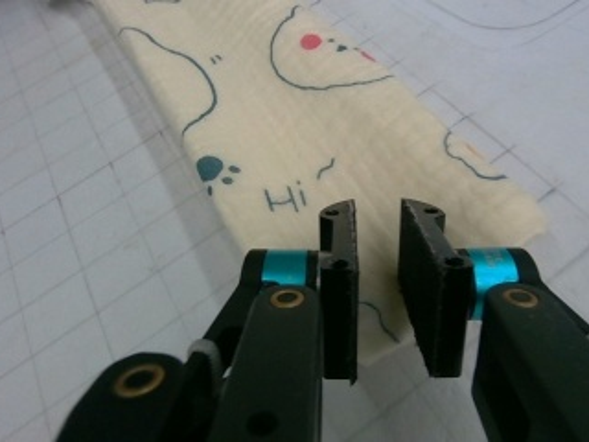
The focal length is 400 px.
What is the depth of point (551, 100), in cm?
13.9
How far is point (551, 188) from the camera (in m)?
0.124
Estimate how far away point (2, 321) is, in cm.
13.7
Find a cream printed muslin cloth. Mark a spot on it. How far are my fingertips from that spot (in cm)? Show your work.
Where the fingertips would meet: at (368, 243), depth ~ 11.2 cm
Cream printed muslin cloth: at (308, 133), depth ~ 13.1 cm
Forward = object depth - fingertip depth = 13.1 - 11.2 = 1.9 cm
Right of the fingertips ~ -1.8 cm
Down from the fingertips ~ -3.5 cm
Straight-line distance = sqrt(forward**2 + right**2 + down**2) = sqrt(1.9**2 + (-1.8)**2 + (-3.5)**2) = 4.4 cm
